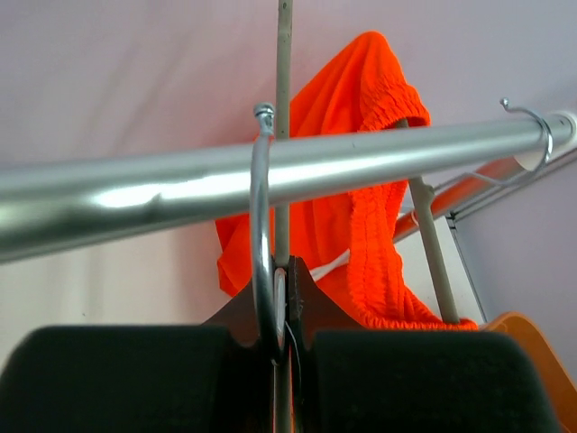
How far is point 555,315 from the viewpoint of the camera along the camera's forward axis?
0.780 m

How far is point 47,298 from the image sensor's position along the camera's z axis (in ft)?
1.558

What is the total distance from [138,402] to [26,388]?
0.010 m

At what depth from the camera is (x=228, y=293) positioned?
1.920 feet

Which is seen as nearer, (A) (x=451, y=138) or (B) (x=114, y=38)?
(A) (x=451, y=138)

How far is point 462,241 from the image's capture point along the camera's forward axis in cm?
97.7

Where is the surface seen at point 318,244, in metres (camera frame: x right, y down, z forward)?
(0.028, 0.025, 0.348)

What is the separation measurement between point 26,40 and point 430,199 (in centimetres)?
39.5

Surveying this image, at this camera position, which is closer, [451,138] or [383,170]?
[383,170]

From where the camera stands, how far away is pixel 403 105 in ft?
0.904

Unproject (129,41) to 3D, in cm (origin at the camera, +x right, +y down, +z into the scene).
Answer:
(-16.3, -18.0, 35.2)

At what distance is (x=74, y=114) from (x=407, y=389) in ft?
1.646

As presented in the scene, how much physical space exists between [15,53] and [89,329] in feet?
1.423

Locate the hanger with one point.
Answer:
(260, 216)

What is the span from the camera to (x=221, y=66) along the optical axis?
40.0 cm

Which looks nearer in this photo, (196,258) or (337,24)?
(337,24)

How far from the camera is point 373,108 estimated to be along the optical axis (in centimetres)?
29.2

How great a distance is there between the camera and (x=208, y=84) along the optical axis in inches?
16.56
